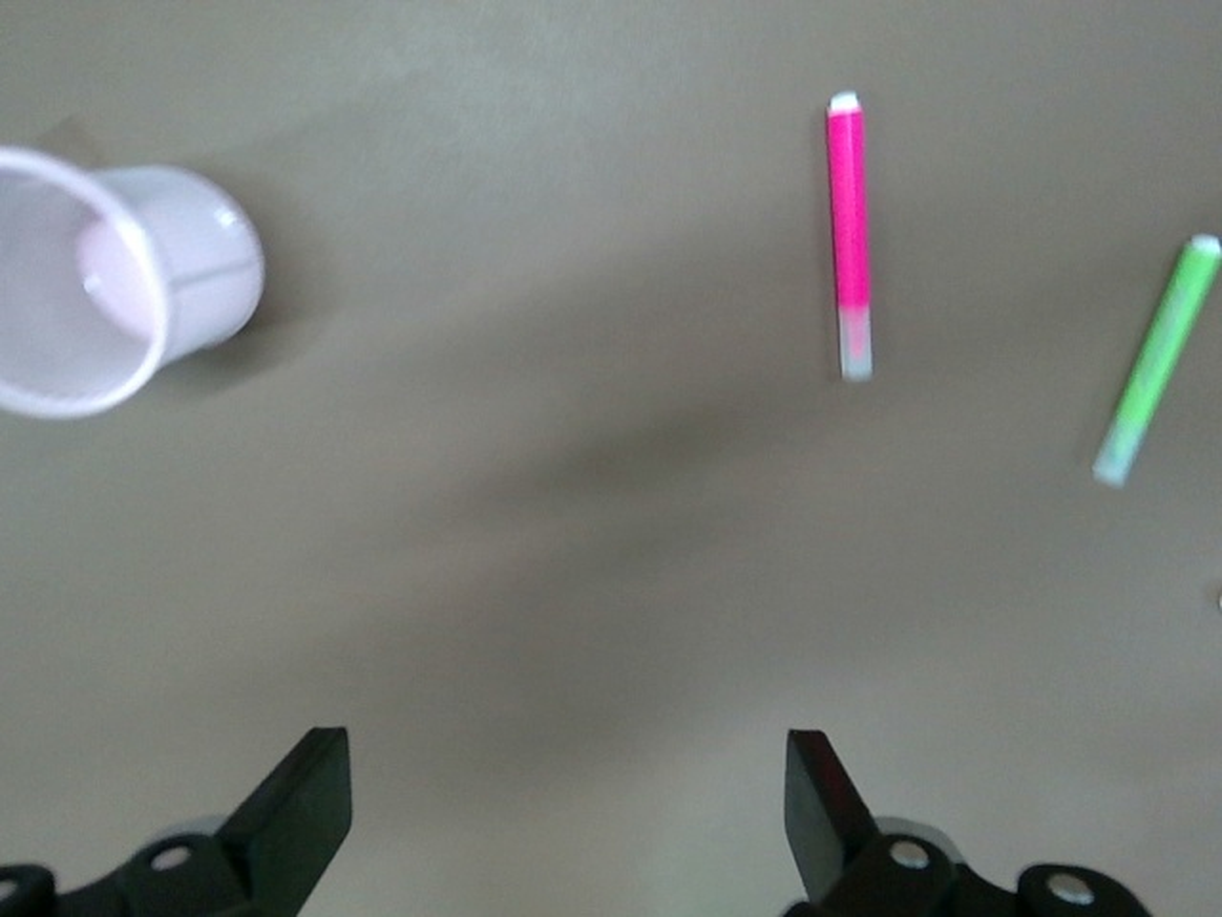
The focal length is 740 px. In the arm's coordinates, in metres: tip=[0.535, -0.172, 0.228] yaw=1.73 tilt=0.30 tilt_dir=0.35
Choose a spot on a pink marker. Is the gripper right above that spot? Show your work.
Pink marker: pixel (846, 123)
Where the gripper would land: (567, 418)
Gap right in the picture ≈ 0.130 m
Gap up in the picture ≈ 0.135 m
Picture right, in the arm's axes = (cos(yaw), sin(yaw)) = (cos(1.73), sin(1.73)) = (-0.159, 0.987)
Picture up, in the arm's axes = (-sin(yaw), cos(yaw)) = (-0.987, -0.159)
Move = gap right * picture right + gap up * picture up = 0.130 * (-0.159, 0.987) + 0.135 * (-0.987, -0.159) = (-0.154, 0.107) m
New position = tip + move = (0.535, -0.172) + (-0.154, 0.107) = (0.381, -0.065) m
Length of the move = sqrt((-0.154)^2 + 0.107^2) = 0.188 m
Lined up (within 0.02 m)? 0.188 >= 0.02, so no
